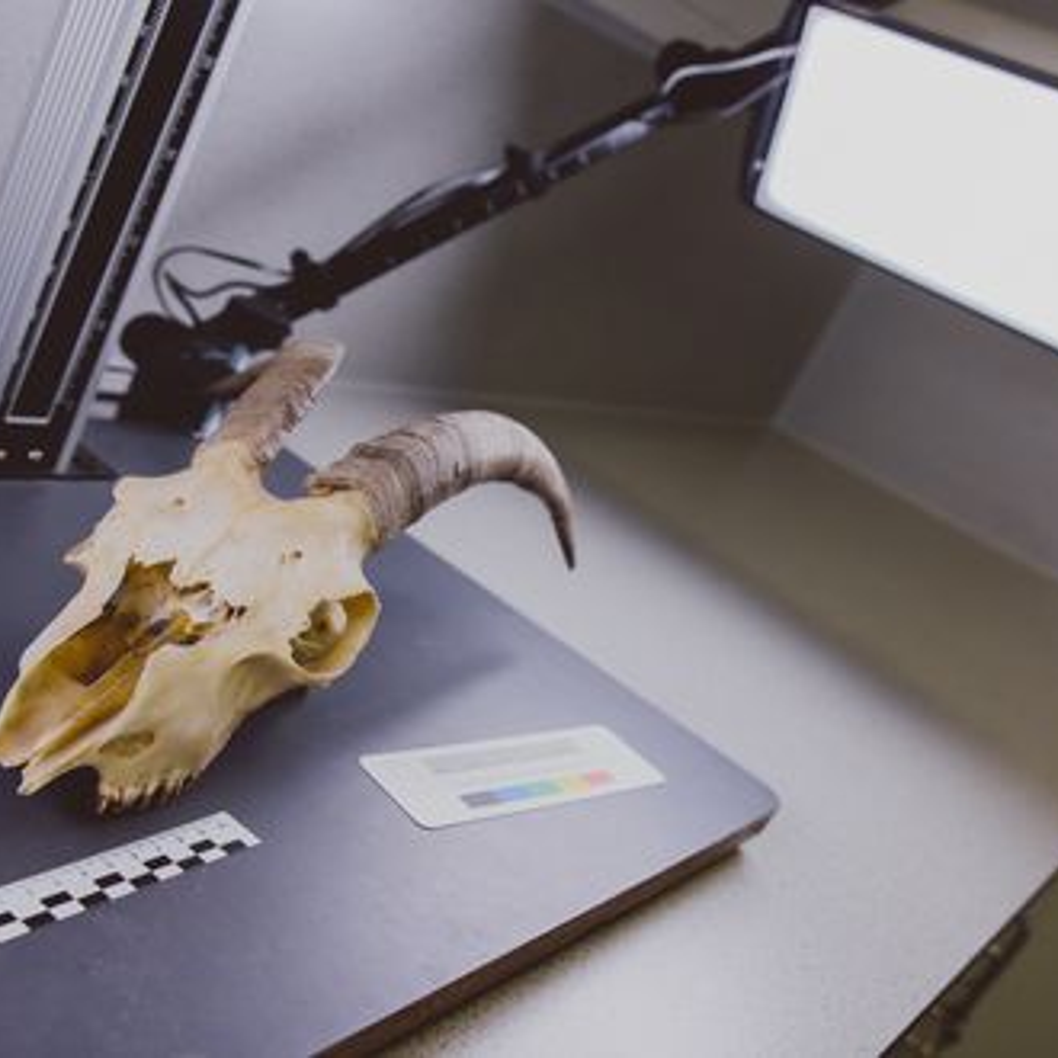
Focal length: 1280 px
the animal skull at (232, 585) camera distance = 37.4 cm
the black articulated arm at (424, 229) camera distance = 61.7 cm
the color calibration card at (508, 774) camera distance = 46.8 cm
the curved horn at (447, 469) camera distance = 43.7 cm
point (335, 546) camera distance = 39.9 cm
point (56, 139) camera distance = 46.7 cm
